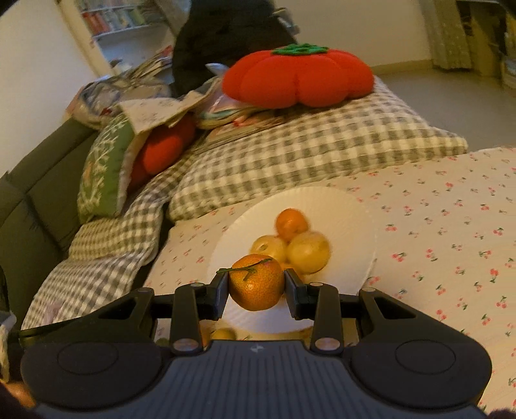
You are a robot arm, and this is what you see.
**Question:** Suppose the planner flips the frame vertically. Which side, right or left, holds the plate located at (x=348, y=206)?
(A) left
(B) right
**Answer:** B

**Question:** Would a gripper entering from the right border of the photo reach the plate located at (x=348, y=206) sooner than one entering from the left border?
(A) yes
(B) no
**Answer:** A

